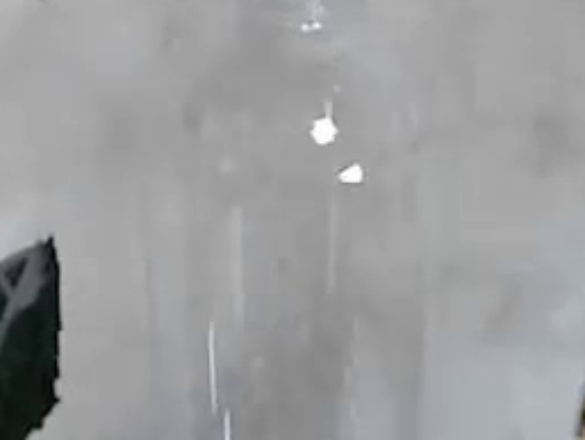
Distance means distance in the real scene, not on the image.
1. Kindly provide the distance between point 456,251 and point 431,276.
0.6 centimeters.
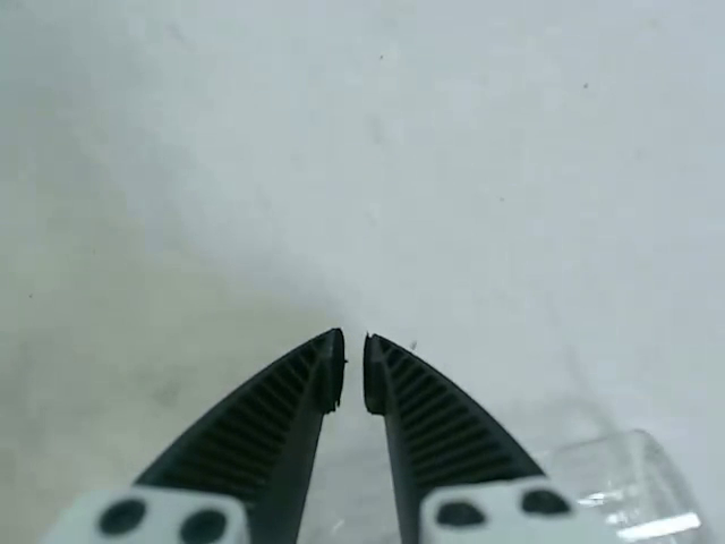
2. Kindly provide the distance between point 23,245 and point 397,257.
11.5 centimeters.
